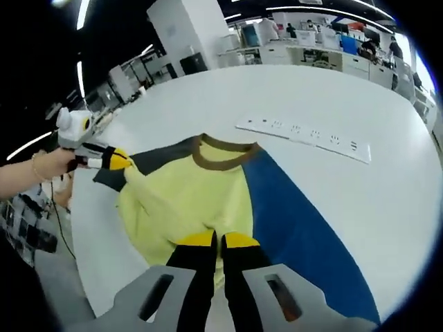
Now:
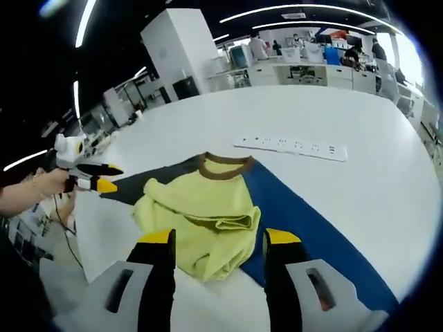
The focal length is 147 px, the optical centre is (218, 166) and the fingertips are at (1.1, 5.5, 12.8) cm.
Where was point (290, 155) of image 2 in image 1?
[304, 145]
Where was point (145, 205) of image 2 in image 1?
[127, 195]
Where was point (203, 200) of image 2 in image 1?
[194, 194]
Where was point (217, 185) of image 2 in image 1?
[212, 177]
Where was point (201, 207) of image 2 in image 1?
[190, 202]
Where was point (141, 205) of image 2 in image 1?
[123, 195]
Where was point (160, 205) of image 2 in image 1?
[144, 197]
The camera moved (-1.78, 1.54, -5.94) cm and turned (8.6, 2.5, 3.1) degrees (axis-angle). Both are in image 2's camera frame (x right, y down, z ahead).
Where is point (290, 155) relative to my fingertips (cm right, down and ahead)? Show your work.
Same point in image 1: (304, 145)
Lens distortion: too large to triangulate
Estimated depth ≈ 29.6 cm
Right of the camera ≈ 15.9 cm
Down from the camera ≈ -2.5 cm
Offset = (right, down, depth) - fingertips = (15.9, -2.5, 29.6) - (1.1, 5.5, 12.8) = (14.8, -8.0, 16.8) cm
Would the fingertips close on that exact spot? no
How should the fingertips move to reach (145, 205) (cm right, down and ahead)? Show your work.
Same point in image 1: (127, 195)
Lens distortion: too large to triangulate
Estimated depth ≈ 28.7 cm
Right of the camera ≈ -15.9 cm
Down from the camera ≈ 8.4 cm
Offset = (right, down, depth) - fingertips = (-15.9, 8.4, 28.7) - (1.1, 5.5, 12.8) = (-17.0, 2.9, 15.9) cm
Would the fingertips close on that exact spot? no
